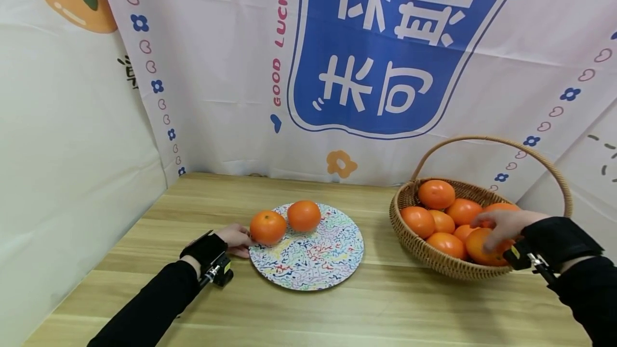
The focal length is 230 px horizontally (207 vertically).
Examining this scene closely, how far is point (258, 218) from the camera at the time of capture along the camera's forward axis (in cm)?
47.8

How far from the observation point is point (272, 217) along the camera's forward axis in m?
0.481

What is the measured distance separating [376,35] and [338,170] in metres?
0.380

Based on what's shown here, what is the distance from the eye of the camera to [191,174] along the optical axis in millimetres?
713

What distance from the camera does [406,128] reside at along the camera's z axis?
62.4 centimetres

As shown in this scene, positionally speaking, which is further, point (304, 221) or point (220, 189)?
point (220, 189)

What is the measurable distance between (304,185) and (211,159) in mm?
293

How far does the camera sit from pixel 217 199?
24.65 inches

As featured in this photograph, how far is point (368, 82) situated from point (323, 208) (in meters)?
0.353

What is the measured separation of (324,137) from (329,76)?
166 millimetres

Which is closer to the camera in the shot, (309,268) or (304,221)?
(309,268)

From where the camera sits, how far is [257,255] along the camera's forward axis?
474mm

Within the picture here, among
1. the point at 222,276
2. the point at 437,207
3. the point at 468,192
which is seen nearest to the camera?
the point at 222,276

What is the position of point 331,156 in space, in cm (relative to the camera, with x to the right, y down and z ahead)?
(4.4, -5.5, 66.4)

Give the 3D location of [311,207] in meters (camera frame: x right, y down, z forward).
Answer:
(-0.009, 0.083, 0.526)

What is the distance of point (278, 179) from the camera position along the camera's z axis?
29.09 inches

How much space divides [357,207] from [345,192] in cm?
7.4

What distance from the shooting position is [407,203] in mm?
583

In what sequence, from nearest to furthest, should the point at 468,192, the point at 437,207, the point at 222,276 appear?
1. the point at 222,276
2. the point at 437,207
3. the point at 468,192

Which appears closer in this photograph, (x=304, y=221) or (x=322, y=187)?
(x=304, y=221)

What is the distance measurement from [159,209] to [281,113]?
402 millimetres

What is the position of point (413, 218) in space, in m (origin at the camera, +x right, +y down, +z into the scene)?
(0.199, 0.100, 0.473)

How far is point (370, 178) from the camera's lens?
707 mm
